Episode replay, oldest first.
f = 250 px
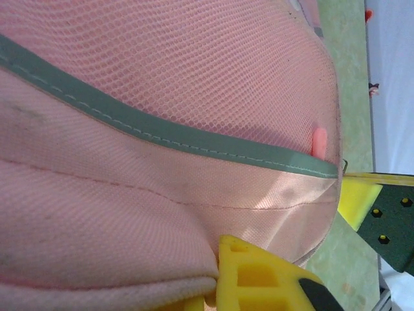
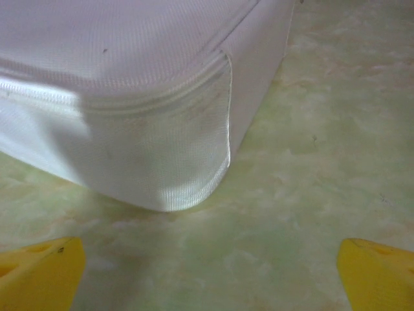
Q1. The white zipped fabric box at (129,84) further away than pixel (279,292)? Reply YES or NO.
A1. NO

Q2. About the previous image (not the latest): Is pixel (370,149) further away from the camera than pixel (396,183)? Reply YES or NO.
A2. YES

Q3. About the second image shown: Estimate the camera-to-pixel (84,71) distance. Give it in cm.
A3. Roughly 10.2 centimeters from the viewpoint.

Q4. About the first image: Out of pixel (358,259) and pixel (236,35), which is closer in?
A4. That would be pixel (236,35).

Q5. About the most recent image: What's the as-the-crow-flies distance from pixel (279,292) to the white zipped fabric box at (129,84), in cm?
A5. About 12.2 centimeters apart.

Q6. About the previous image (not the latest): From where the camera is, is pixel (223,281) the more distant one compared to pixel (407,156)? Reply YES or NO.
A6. NO

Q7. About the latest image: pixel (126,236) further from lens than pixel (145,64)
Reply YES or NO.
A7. YES

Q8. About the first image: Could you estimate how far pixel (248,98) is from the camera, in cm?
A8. Around 10.4 centimeters.

